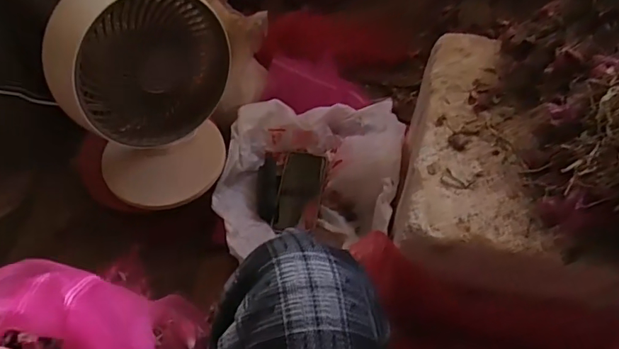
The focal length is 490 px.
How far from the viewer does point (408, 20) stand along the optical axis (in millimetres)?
1403

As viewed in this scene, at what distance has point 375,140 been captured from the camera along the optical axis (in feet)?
2.888

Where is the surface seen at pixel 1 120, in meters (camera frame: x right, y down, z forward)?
(-0.674, -0.117, 1.076)

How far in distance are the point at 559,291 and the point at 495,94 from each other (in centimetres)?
29.2

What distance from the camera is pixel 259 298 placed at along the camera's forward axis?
36.6 centimetres

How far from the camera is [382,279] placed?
0.734 metres

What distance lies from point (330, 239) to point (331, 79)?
1.203ft

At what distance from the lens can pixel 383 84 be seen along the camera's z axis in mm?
1206

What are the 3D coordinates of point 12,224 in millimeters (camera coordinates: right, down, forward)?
(-592, 100, 979)

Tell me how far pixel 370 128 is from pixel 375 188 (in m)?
0.160

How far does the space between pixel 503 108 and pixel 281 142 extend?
1.360 ft

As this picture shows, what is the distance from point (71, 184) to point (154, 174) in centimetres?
21.9

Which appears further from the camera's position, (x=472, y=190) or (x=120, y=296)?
(x=472, y=190)

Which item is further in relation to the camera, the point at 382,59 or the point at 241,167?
the point at 382,59

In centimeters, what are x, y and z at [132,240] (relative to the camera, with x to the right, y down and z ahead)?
(-32.1, 12.0, 89.1)

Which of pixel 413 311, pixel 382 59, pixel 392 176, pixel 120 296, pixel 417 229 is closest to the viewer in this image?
pixel 120 296

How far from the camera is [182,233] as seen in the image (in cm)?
91.0

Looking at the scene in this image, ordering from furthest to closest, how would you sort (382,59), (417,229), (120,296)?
(382,59) → (417,229) → (120,296)

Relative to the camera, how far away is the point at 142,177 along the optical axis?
0.862 m

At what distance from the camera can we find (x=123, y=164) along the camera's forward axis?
86.7 centimetres

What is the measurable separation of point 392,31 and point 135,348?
1.126m

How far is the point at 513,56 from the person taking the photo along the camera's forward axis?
727 millimetres

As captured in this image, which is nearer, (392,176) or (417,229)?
(417,229)
